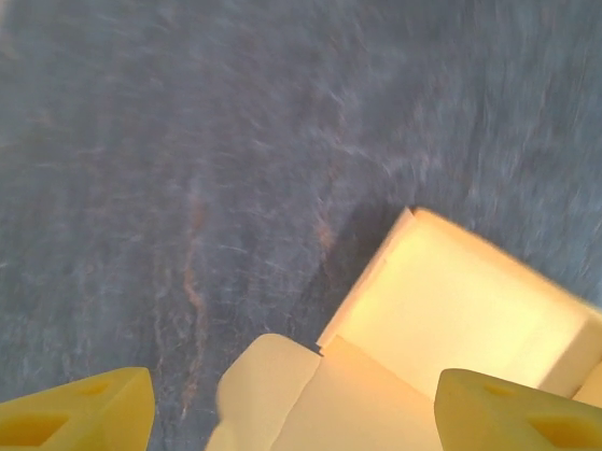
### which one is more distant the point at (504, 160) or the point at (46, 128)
the point at (46, 128)

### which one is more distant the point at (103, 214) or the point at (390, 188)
the point at (103, 214)

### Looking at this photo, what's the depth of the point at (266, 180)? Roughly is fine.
31 centimetres

